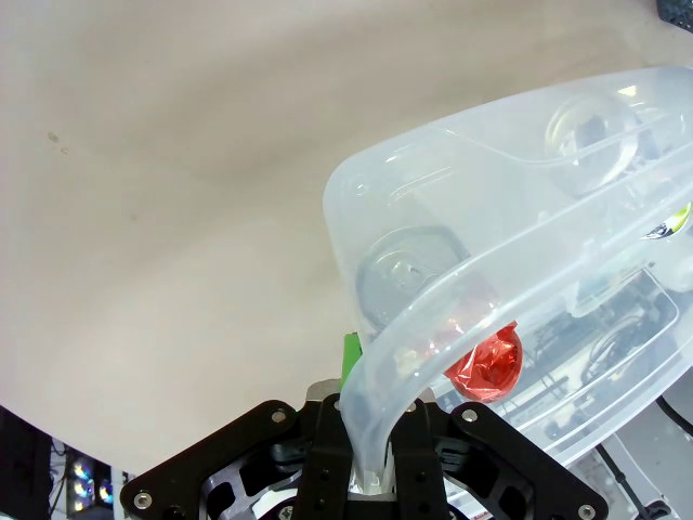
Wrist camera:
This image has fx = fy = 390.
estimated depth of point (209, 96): 9.3 inches
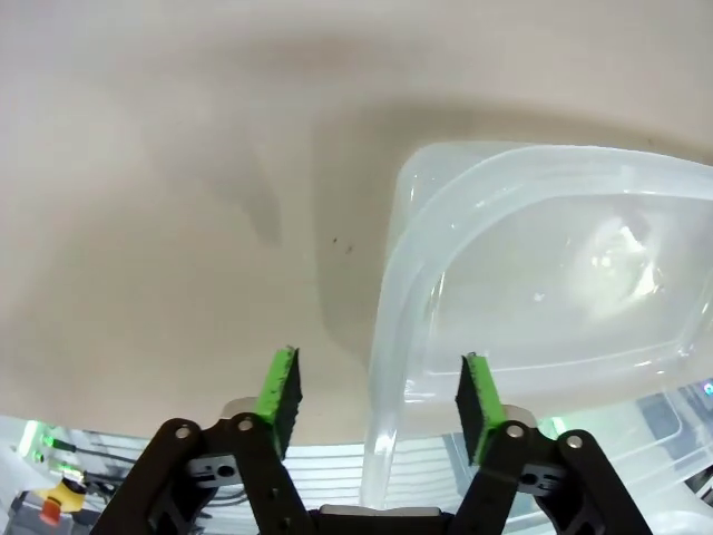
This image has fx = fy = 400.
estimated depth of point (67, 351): 8.1 inches
